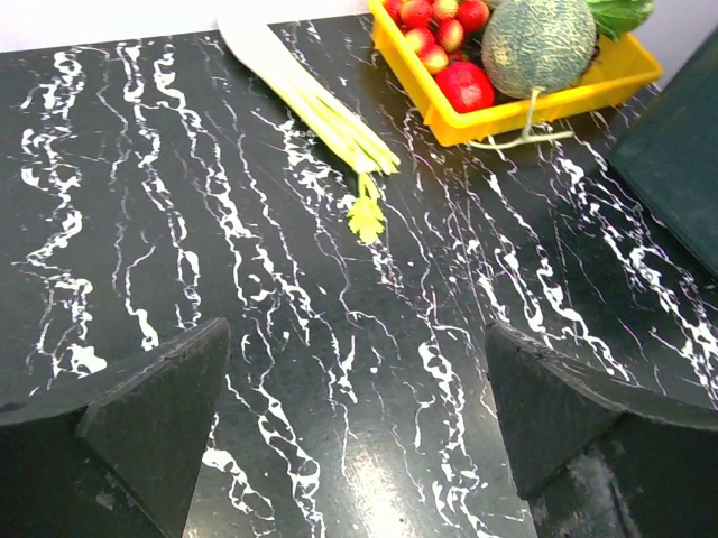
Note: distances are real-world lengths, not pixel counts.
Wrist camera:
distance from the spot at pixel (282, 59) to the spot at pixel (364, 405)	428 mm
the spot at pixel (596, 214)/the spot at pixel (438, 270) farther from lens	The spot at pixel (596, 214)
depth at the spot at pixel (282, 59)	546 mm
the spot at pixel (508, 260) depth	502 mm
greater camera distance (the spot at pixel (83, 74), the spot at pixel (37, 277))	The spot at pixel (83, 74)
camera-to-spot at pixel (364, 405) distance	403 mm
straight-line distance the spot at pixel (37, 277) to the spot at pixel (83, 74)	270 mm
